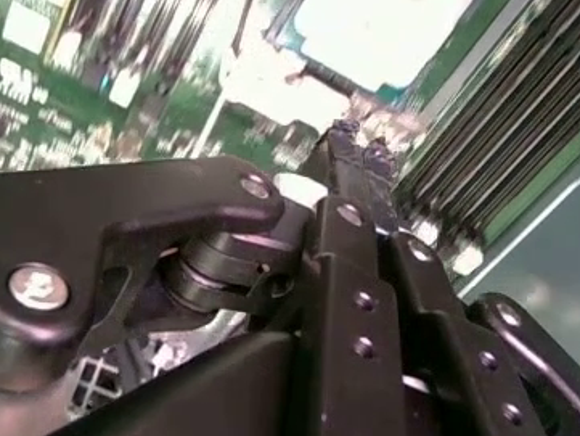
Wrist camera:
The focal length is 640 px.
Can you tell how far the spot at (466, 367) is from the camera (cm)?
8.9
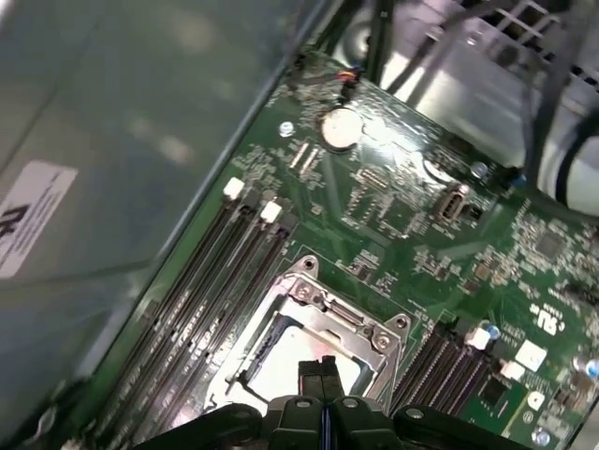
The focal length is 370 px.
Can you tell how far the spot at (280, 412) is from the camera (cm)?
10.4
